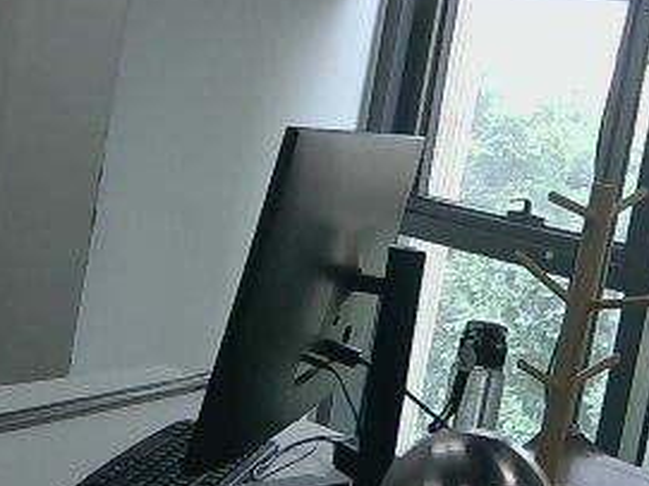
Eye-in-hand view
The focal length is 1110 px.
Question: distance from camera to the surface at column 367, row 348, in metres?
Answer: roughly 1.42m

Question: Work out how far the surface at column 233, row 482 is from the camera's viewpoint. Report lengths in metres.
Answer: roughly 1.34m

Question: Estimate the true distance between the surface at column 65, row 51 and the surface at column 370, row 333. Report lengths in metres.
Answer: roughly 1.40m

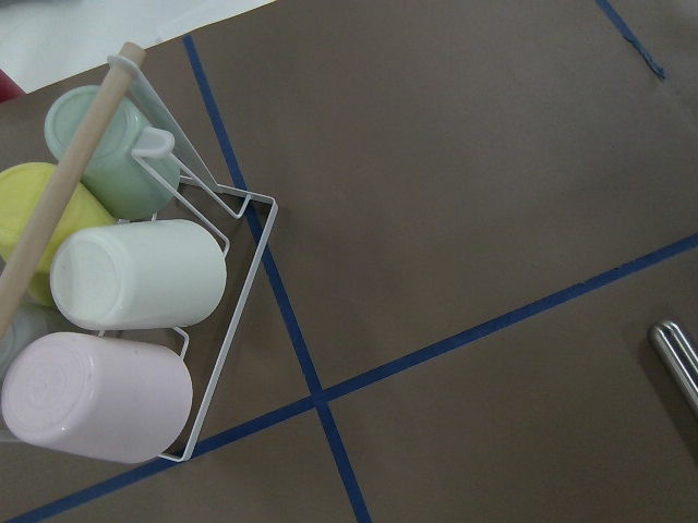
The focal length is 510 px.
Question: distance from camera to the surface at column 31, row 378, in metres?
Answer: roughly 0.26m

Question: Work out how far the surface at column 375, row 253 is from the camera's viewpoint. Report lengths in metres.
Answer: roughly 0.44m

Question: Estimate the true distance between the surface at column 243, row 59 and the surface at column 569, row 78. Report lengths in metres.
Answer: roughly 0.32m

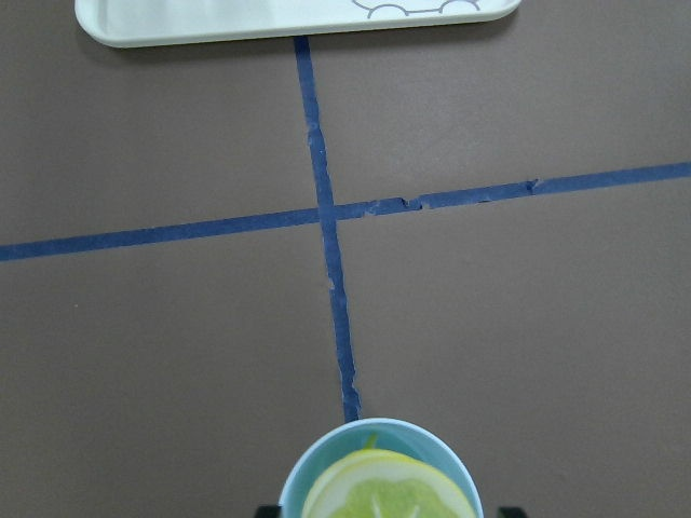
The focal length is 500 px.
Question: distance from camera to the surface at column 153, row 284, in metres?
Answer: roughly 0.29m

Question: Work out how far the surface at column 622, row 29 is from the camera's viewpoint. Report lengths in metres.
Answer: roughly 0.34m

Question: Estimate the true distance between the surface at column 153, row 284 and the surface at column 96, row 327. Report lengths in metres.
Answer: roughly 0.04m

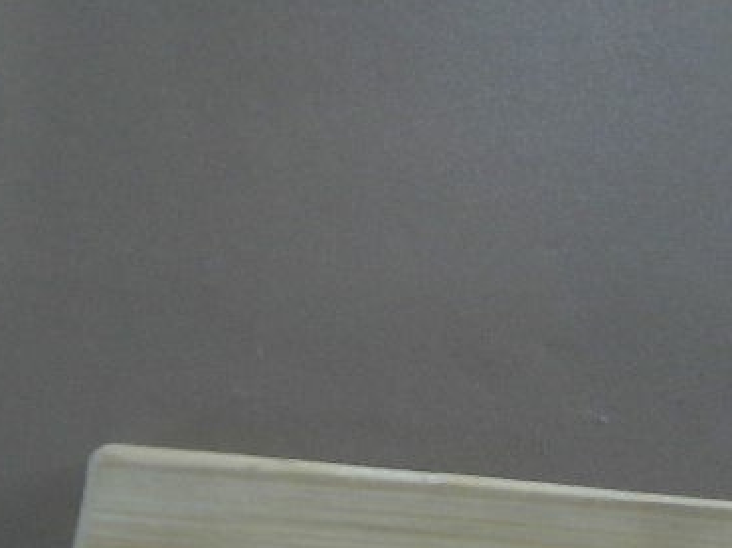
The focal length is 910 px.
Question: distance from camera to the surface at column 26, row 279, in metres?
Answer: roughly 0.21m

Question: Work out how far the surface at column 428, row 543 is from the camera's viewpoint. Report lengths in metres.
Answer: roughly 0.17m

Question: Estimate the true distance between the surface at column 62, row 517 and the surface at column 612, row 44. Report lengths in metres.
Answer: roughly 0.16m

